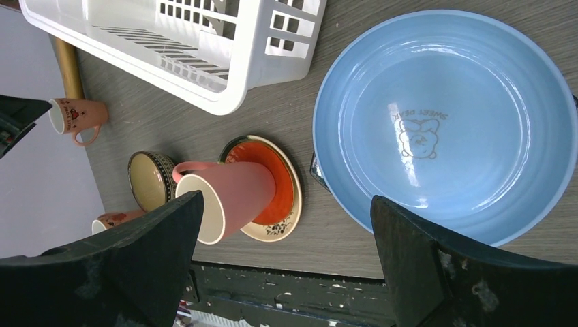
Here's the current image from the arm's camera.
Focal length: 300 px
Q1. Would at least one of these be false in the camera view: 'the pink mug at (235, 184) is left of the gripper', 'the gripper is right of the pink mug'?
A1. no

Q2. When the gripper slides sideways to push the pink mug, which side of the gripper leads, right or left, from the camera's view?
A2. left

